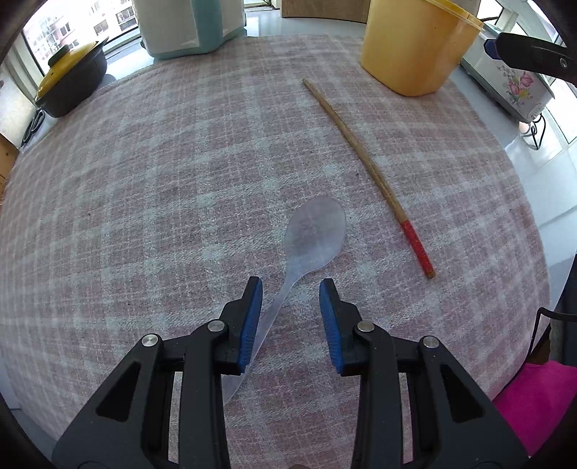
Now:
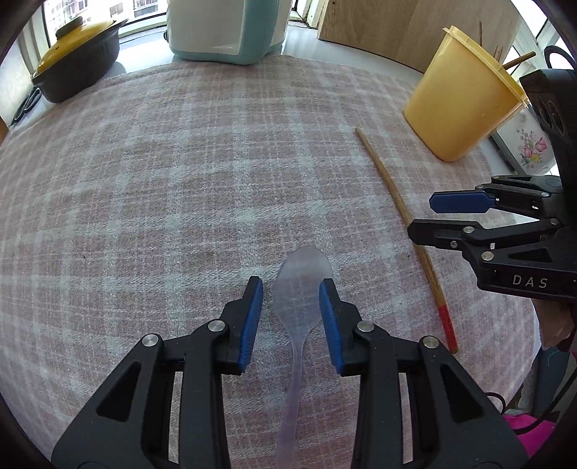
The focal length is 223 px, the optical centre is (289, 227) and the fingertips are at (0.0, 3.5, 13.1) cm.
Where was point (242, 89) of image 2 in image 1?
[206, 71]
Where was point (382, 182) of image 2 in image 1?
[328, 116]
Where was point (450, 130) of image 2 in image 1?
[403, 64]
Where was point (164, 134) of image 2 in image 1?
[146, 117]
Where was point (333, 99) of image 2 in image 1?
[284, 62]
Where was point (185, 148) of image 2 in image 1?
[161, 123]
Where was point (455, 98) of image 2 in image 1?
[401, 34]
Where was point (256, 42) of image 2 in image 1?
[210, 31]
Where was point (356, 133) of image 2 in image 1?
[303, 83]
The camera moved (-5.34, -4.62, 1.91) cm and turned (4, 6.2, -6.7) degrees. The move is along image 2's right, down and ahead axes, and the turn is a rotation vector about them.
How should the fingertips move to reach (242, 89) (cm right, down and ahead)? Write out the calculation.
In image 1: (206, 71)
Lens distortion: too large to triangulate
Depth ≈ 18.9 cm
Right of the camera ≈ -4.7 cm
Down from the camera ≈ -13.9 cm
Offset = (right, down, depth) - fingertips = (-4.7, -13.9, 18.9) - (0.0, 3.5, 13.1) = (-4.7, -17.4, 5.8) cm
Would closing now pinch that exact spot? no
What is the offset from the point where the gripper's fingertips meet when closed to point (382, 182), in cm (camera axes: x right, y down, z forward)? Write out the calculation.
In image 1: (328, 116)
Lens distortion: large, but it mostly cancels out here
With the camera's turn undone = (328, 116) rotated by (-4, -6.2, 6.7) degrees = (314, 140)
Shift in x = 314 - 382 = -68 px
Pixels from centre = 314 - 289 = 25 px
Depth = (focal length × move right - pixels from centre × move ahead) / shift = (223 × (-5.34) - 25 × 1.91) / (-68) = (-1190.82 - 47.75) / (-68) = -1238.57 / (-68) = 18.2 cm
Right of the camera ≈ 8.3 cm
Down from the camera ≈ -4.0 cm
Offset = (right, down, depth) - fingertips = (8.3, -4.0, 18.2) - (0.0, 3.5, 13.1) = (8.3, -7.5, 5.1) cm
Would closing now pinch that exact spot? no
